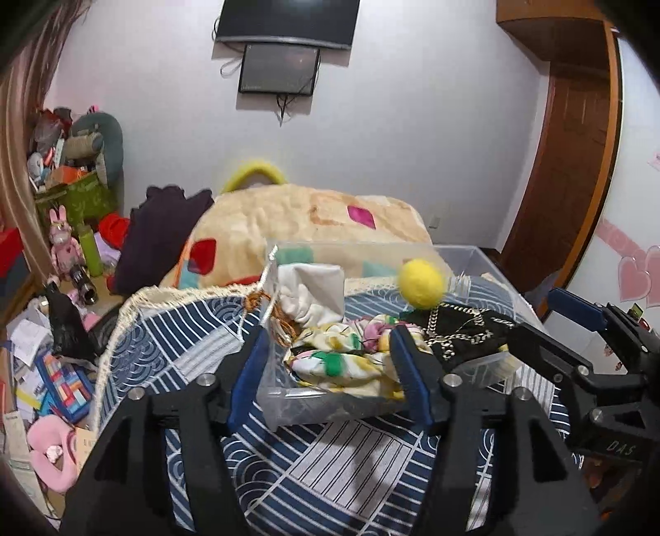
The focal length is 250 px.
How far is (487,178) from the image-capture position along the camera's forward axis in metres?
1.634

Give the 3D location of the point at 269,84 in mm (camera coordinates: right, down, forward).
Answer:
(-308, -925, 1018)

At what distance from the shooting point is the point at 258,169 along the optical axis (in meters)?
1.321

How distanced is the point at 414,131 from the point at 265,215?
1230mm

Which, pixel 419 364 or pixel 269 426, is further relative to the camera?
pixel 269 426

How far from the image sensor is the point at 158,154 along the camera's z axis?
1.129m

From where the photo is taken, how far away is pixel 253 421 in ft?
0.557

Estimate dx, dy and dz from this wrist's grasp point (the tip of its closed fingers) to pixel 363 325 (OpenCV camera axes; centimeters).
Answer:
(2.1, 0.2, 2.7)

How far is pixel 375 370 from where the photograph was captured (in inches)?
4.80

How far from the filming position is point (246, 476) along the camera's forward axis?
0.429ft

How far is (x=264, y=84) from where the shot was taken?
101.2 centimetres

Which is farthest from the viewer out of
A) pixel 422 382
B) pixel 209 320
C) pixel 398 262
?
pixel 398 262

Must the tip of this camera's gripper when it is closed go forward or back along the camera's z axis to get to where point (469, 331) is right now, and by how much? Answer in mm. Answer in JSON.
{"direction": "forward", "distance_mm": 28}

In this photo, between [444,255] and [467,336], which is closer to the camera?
[467,336]

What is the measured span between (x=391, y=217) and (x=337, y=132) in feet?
2.664

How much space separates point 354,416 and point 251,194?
680 millimetres

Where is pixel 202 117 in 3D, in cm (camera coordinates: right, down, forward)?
(-70.6, -82.2, 108.9)

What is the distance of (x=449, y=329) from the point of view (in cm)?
17.8

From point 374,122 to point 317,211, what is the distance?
97.2cm

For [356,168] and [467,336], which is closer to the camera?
[467,336]

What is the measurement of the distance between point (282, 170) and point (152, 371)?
1.367 metres

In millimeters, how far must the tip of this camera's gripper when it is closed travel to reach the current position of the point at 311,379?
28

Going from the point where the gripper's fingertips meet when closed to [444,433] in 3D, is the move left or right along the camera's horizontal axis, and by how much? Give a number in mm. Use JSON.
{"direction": "right", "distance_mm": 33}

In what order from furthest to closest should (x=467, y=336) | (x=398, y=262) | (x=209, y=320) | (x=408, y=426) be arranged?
(x=398, y=262) > (x=209, y=320) > (x=408, y=426) > (x=467, y=336)

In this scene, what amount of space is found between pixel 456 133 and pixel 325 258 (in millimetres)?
1680

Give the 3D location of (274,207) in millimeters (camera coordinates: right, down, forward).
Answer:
(-154, -162, 666)

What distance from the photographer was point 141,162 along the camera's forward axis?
3.665 ft
